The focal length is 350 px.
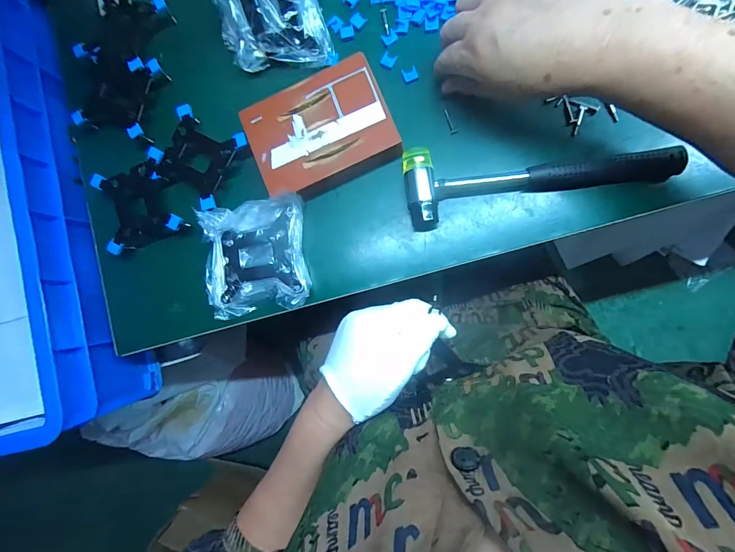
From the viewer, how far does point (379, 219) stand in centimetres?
36.2

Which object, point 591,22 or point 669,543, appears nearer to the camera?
point 669,543

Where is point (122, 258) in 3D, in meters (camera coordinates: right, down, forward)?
(-0.278, -0.020, 0.397)

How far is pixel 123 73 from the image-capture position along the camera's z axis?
0.396 meters

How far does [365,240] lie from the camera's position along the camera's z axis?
367 millimetres

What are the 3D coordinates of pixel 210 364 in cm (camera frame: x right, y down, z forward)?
(-35.7, 20.0, 79.5)

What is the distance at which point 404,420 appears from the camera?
268mm

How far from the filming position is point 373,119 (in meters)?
0.336

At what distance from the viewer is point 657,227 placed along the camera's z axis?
2.322ft

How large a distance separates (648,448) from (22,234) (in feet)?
1.781

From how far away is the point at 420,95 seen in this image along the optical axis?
1.177 feet

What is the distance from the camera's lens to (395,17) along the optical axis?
36.6 cm

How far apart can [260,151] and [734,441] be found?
1.271 ft

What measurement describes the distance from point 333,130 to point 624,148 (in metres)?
0.271

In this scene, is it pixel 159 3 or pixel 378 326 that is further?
pixel 159 3

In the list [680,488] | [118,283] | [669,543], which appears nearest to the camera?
[669,543]

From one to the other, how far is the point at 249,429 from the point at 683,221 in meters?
1.103

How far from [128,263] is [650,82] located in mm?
504

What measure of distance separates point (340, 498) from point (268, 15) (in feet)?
1.403

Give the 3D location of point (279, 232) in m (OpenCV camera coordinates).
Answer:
(-0.090, -0.045, 0.359)

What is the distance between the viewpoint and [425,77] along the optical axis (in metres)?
0.356

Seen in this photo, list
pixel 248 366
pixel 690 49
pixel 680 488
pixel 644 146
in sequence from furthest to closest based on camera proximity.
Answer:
1. pixel 248 366
2. pixel 644 146
3. pixel 690 49
4. pixel 680 488

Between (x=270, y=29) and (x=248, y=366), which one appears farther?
(x=248, y=366)
